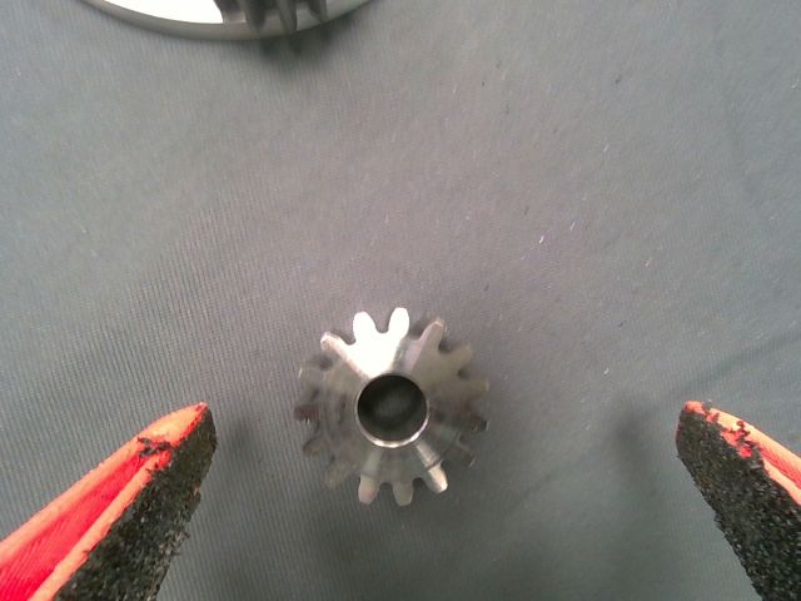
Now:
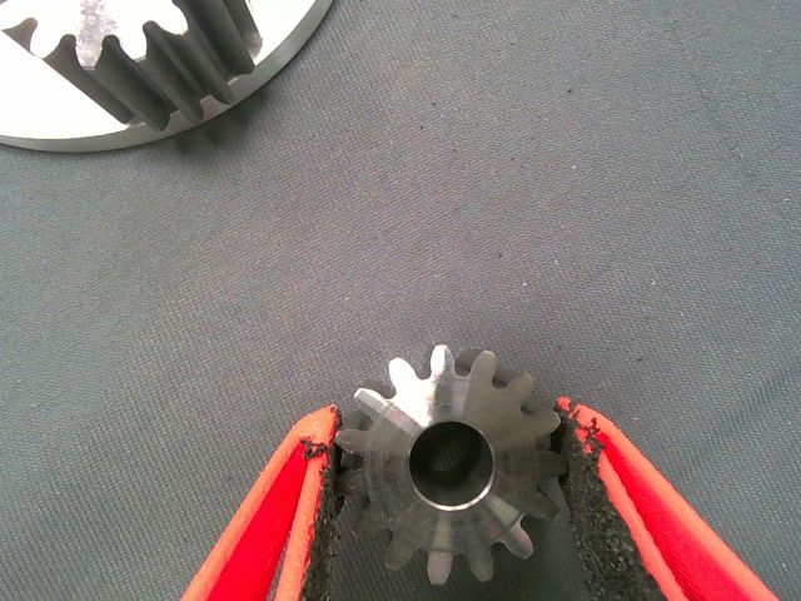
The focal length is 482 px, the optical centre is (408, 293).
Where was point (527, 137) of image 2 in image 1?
[571, 113]
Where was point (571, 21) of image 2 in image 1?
[633, 18]
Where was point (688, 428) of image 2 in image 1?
[646, 389]
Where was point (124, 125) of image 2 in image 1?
[222, 17]
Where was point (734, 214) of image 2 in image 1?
[726, 220]
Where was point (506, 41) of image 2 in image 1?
[573, 23]
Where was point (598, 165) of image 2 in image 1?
[626, 153]
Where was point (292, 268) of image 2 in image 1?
[344, 183]
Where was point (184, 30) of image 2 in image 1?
out of view
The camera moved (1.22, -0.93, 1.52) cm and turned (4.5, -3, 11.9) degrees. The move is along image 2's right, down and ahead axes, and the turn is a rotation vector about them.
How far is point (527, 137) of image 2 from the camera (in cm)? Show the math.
In image 1: (571, 113)
Lens distortion: small
Corrected for the turn = (571, 113) rotated by (-4.5, 3, -11.9) degrees = (558, 120)
Parallax in x = 558 - 527 = 31 px
Pixels from centre = 558 - 408 = 150 px
Depth = (focal length × move right - pixels from centre × move ahead) / parallax = (482 × 1.22 - 150 × 1.52) / 31 = (588.04 - 228) / 31 = 360.04 / 31 = 11.6 cm
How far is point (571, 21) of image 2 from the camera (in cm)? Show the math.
In image 1: (633, 18)
Lens distortion: small
Corrected for the turn = (633, 18) rotated by (-4.5, 3, -11.9) degrees = (596, 19)
Parallax in x = 596 - 571 = 25 px
Pixels from centre = 596 - 408 = 188 px
Depth = (focal length × move right - pixels from centre × move ahead) / parallax = (482 × 1.22 - 188 × 1.52) / 25 = (588.04 - 285.76) / 25 = 302.28 / 25 = 12.1 cm
